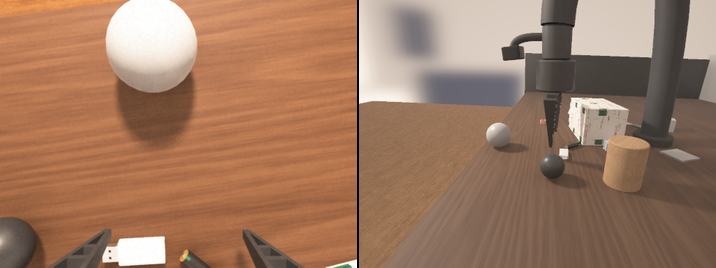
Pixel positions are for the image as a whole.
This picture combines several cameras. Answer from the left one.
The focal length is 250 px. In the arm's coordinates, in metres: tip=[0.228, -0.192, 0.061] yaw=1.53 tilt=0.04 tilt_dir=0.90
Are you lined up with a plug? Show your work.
Plug: at (136, 251)
Where the gripper would land: (176, 215)
Error right in the picture ≈ -0.028 m
Error up in the picture ≈ -0.024 m
Picture right, in the arm's axes = (cos(yaw), sin(yaw)) = (cos(1.53), sin(1.53)) = (0.041, 0.999)
Picture up, in the arm's axes = (-sin(yaw), cos(yaw)) = (-0.999, 0.041)
Move = error right × picture right + error up × picture up = -0.028 × (0.041, 0.999) + (-0.024) × (-0.999, 0.041) = (0.023, -0.029) m
Goal = tip + move = (0.228, -0.192) + (0.023, -0.029) = (0.251, -0.221) m
Distance to move = √(0.023² + (-0.029)²) = 0.037 m
Lined up (within 0.02 m)? 0.037 ≥ 0.02, so no
